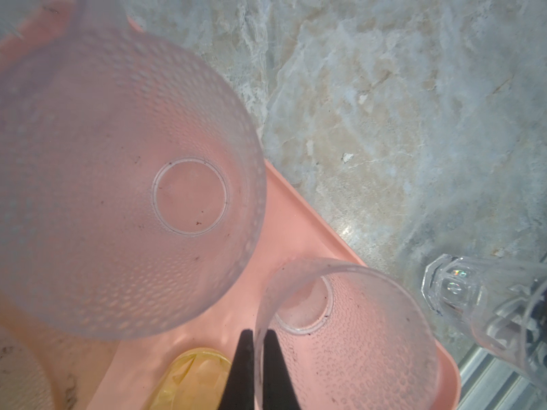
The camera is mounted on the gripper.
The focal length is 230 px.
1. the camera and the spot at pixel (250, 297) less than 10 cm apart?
No.
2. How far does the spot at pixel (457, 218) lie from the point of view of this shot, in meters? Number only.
0.195
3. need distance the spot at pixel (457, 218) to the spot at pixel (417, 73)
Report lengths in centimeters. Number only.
11.2
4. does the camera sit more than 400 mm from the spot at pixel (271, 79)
No.
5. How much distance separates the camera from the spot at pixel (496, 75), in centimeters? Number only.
19.8
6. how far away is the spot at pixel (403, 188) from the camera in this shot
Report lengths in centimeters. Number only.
18.7
